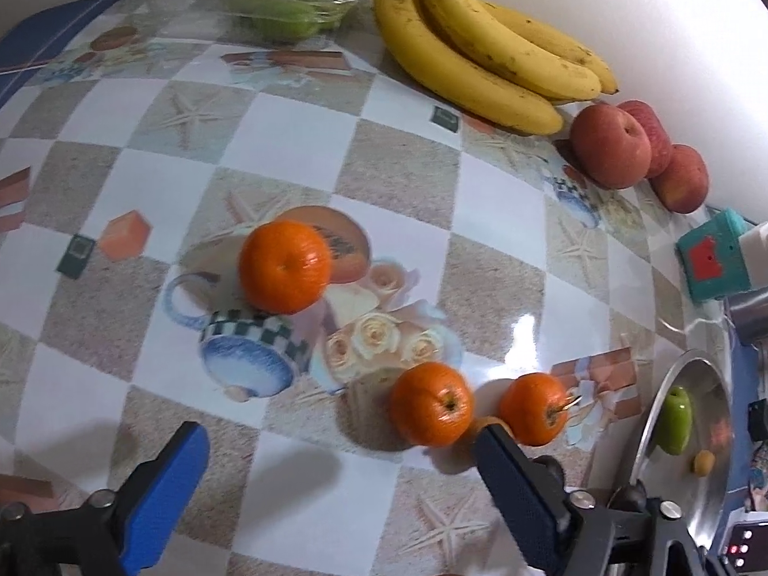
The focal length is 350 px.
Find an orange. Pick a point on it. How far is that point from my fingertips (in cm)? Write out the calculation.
Where the fingertips would meet: at (339, 416), depth ≈ 13.1 cm
Orange: at (284, 263), depth ≈ 13.5 cm
Ahead = object depth − fingertip depth = 13.5 − 13.1 = 0.4 cm
Right of the fingertips ≈ -2.1 cm
Down from the fingertips ≈ -5.8 cm
Total distance = √(ahead² + right² + down²) = √(0.4² + (-2.1)² + (-5.8)²) = 6.2 cm
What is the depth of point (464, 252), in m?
0.18
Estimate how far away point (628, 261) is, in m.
0.21
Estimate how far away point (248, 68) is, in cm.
19.2
